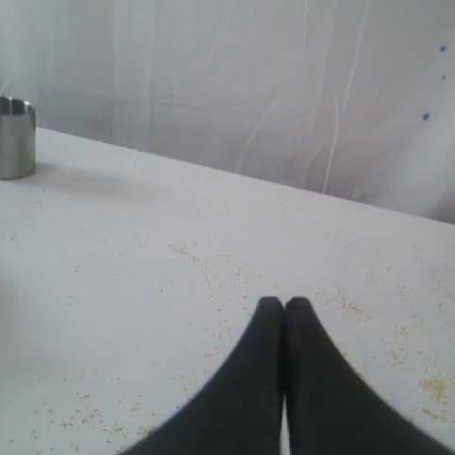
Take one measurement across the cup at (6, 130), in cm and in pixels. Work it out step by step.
Physical size ~ 10.6 cm
Edges: (6, 97), (6, 179)
Apparent size = 179 - 97 = 82 px
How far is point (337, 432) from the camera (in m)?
0.063
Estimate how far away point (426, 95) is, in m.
0.706
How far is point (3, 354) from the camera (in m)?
0.338
